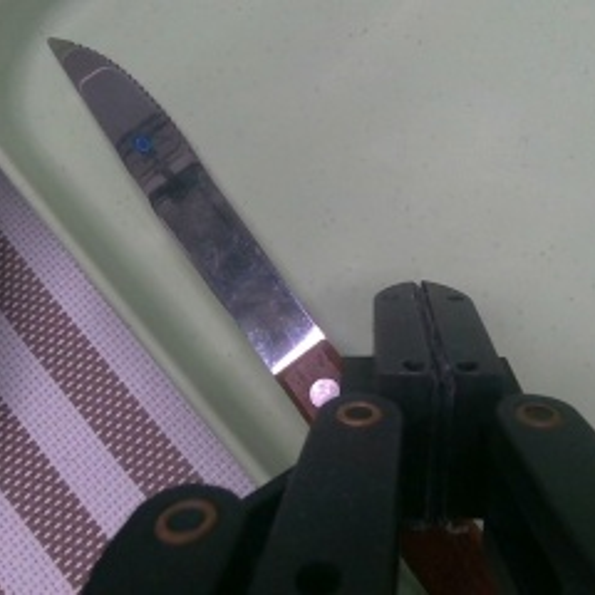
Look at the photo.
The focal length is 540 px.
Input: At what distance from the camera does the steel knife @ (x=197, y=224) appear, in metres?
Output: around 0.121 m
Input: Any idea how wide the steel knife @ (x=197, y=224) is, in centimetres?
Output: around 1.4 cm
